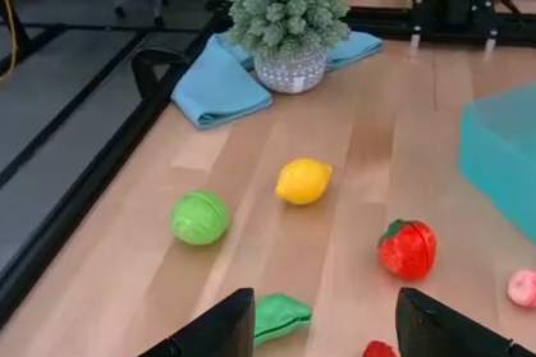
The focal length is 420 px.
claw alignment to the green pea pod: left 1.7 cm, then down 10.0 cm
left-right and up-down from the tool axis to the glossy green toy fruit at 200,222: left 8.8 cm, then down 5.5 cm
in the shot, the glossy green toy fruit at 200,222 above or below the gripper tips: above
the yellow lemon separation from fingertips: 28.1 cm
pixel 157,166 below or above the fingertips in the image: above
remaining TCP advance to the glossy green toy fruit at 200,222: 24.0 cm
